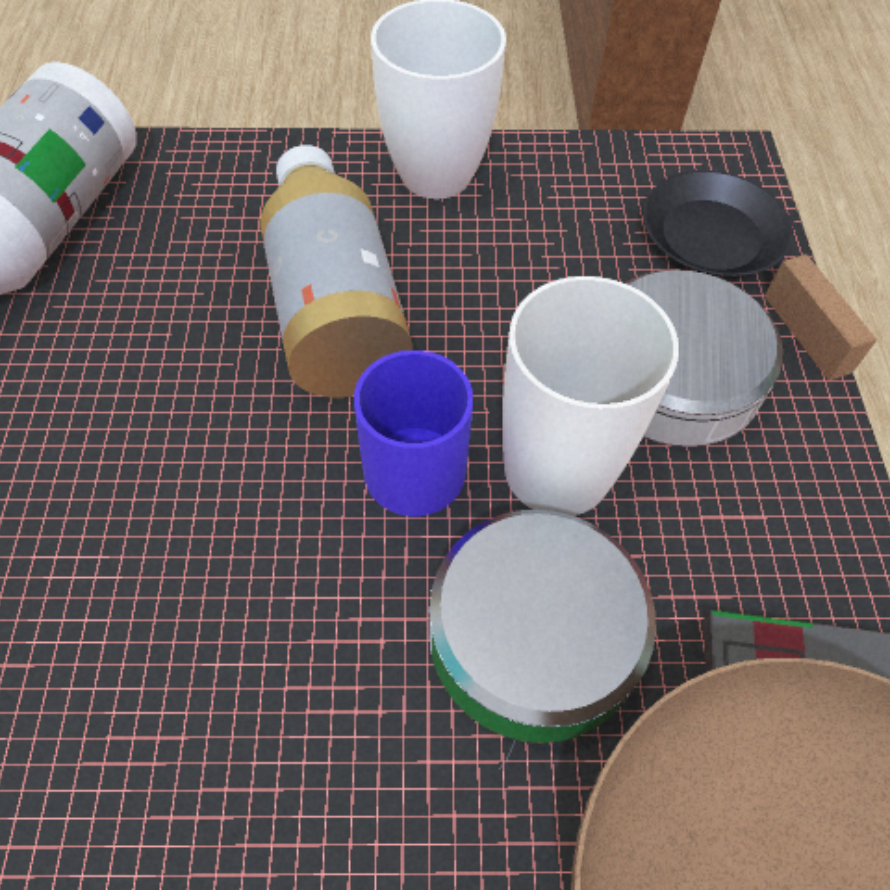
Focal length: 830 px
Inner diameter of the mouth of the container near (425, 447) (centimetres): 4.3
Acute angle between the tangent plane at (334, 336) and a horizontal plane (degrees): 90
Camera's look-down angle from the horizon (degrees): 58
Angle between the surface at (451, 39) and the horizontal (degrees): 88
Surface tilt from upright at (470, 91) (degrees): 1
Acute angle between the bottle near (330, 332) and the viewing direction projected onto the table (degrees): 16
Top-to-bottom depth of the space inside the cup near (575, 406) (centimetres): 8.7
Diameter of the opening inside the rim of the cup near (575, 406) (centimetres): 5.7
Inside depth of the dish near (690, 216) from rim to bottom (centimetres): 1.0
